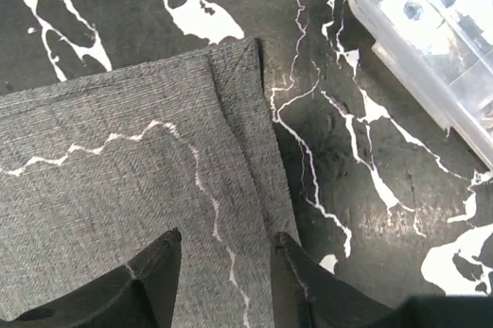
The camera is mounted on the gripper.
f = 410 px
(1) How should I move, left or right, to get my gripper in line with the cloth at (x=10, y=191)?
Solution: left
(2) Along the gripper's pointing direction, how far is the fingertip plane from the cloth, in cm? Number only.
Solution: 3.7
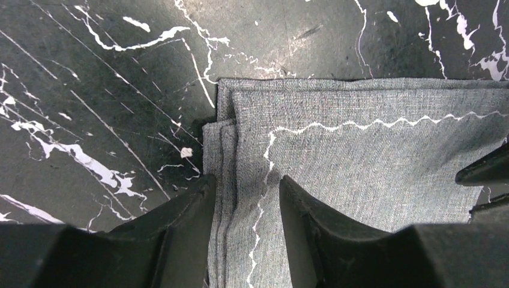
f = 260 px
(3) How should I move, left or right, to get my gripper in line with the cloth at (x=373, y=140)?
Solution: right
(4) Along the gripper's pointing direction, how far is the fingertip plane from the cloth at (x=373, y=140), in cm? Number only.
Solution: 3.0
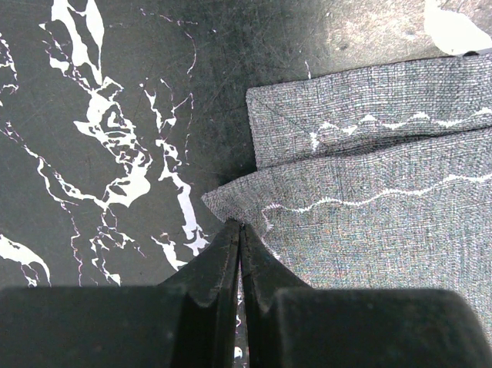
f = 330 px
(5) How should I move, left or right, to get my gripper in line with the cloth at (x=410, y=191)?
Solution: right
